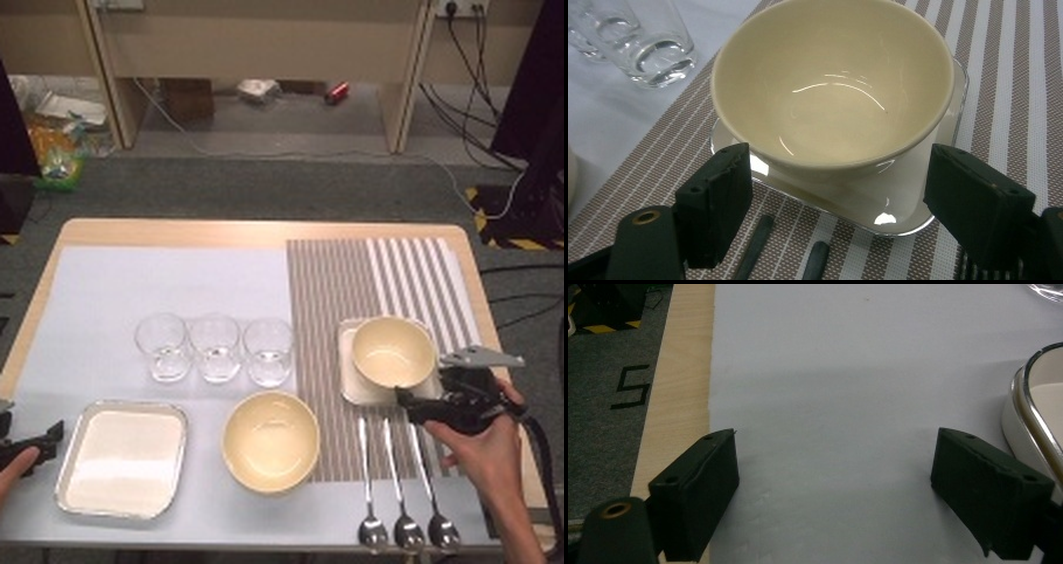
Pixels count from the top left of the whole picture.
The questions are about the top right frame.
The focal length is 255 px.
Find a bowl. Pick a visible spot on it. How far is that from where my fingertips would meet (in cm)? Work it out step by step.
Where the fingertips would meet: at (834, 155), depth ≈ 11.2 cm
Bowl: at (831, 88), depth ≈ 19.4 cm
Forward = object depth − fingertip depth = 19.4 − 11.2 = 8.2 cm
Right of the fingertips ≈ 0.3 cm
Down from the fingertips ≈ -4.6 cm
Straight-line distance = √(forward² + right² + down²) = √(8.2² + 0.3² + (-4.6)²) = 9.4 cm
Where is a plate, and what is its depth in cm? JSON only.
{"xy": [894, 204], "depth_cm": 15.5}
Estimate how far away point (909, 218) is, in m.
0.148
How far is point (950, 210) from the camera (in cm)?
8.1
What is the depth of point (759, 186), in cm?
17.0
